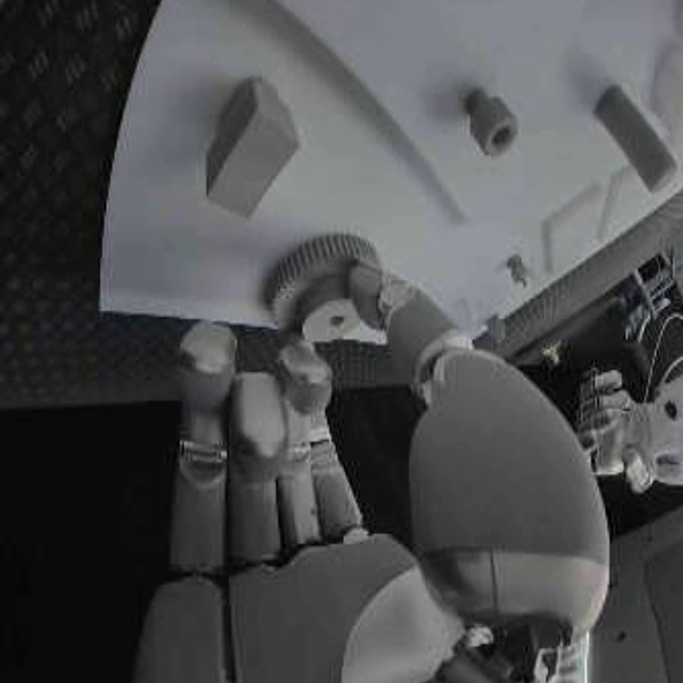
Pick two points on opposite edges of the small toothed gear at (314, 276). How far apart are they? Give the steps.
Actual size ~ 5.2 cm
Edges: (270, 306), (368, 242)
Size in pixels = sqrt((368 - 270)**2 + (306 - 242)**2) = 117 px
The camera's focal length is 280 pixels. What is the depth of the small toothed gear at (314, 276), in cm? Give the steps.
Depth = focal length * actual size / size in pixels = 280 * 5.2 / 117 = 12.4 cm
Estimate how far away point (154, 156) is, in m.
0.055
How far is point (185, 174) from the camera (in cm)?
6.5
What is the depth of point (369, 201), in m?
0.105
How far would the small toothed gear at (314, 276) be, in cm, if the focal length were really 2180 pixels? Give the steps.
Depth = focal length * actual size / size in pixels = 2180 * 5.2 / 117 = 96.9 cm
